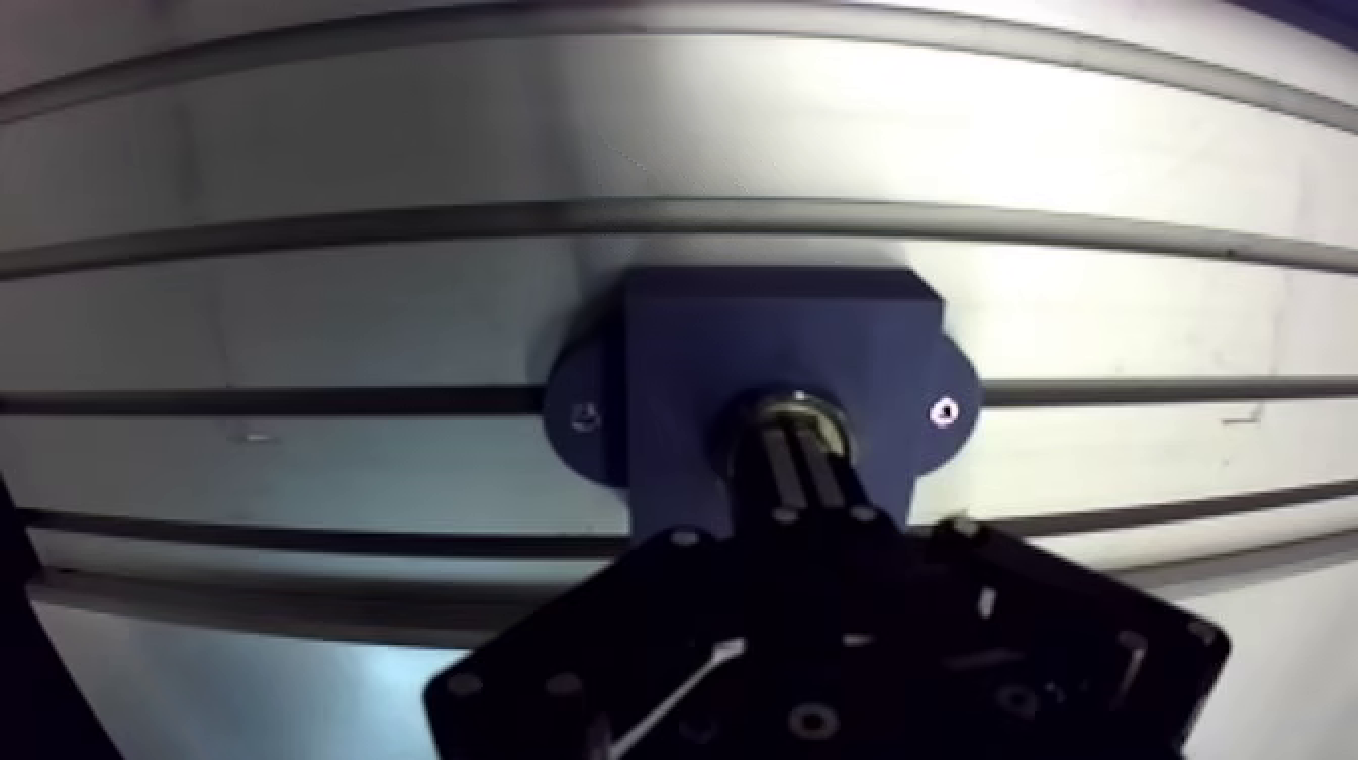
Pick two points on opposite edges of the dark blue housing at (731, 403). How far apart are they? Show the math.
True size ≈ 11.8 cm
Endpoints: (542, 403), (979, 403)
Size in the image = 979 − 542 = 437 px
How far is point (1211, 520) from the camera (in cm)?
23.6
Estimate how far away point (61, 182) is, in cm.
17.5
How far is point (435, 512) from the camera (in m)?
0.224
